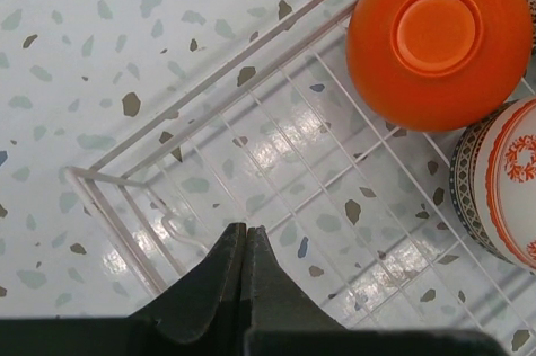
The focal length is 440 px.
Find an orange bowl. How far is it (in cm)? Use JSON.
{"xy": [439, 39], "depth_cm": 23.4}
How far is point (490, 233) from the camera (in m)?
0.265
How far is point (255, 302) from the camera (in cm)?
8.4
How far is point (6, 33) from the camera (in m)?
0.342
